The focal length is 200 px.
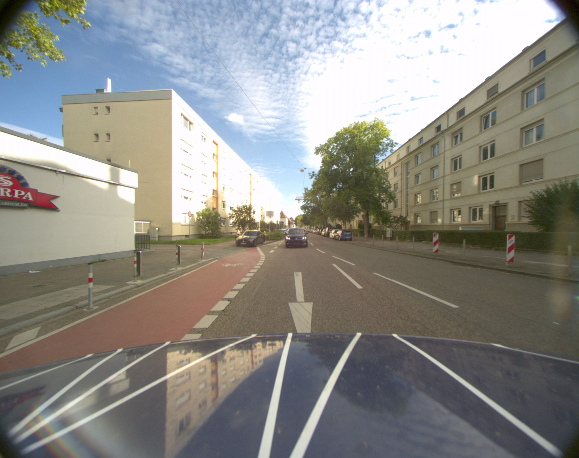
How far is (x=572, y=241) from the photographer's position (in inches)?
383

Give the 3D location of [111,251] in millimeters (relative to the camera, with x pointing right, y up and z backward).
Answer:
(-8246, -932, -9371)

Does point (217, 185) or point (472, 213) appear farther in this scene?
point (217, 185)

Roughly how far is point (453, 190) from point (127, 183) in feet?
102

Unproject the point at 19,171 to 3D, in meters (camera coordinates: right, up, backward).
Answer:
(-8.54, 1.88, -6.41)

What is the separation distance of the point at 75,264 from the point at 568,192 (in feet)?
78.1

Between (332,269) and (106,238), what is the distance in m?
10.1

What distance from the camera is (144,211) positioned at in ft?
69.9

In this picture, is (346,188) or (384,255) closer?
(384,255)

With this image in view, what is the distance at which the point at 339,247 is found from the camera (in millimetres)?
17471

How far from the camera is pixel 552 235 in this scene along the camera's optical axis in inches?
406

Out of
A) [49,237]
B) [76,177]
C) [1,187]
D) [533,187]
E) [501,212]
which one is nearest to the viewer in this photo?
[1,187]

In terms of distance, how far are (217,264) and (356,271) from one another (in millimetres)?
6487

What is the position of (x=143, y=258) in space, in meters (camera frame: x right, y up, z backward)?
(-8.00, -1.46, -11.04)

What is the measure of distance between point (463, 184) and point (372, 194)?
934cm

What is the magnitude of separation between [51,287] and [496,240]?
20571mm

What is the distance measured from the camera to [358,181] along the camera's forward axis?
88.1 ft

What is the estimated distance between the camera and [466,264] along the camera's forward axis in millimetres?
8871

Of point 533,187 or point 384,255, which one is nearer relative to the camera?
point 384,255

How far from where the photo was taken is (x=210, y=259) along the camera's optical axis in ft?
37.9

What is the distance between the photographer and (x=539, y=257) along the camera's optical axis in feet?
33.6

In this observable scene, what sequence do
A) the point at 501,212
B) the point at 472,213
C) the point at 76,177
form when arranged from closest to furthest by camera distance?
the point at 76,177 → the point at 501,212 → the point at 472,213

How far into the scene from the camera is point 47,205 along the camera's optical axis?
7002 mm
